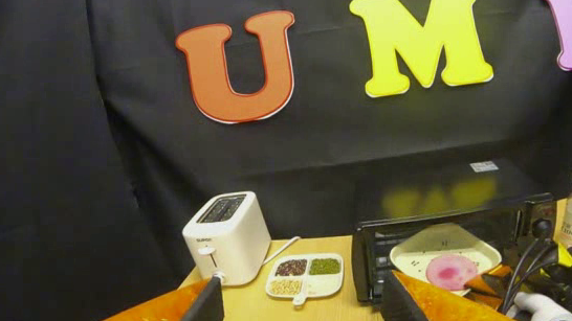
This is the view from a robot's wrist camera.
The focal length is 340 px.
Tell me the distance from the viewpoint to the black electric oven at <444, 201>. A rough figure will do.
About 49 centimetres from the camera.

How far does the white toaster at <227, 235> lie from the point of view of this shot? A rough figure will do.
It's 59 centimetres away.

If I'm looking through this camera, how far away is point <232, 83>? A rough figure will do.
Estimated at 81 centimetres.

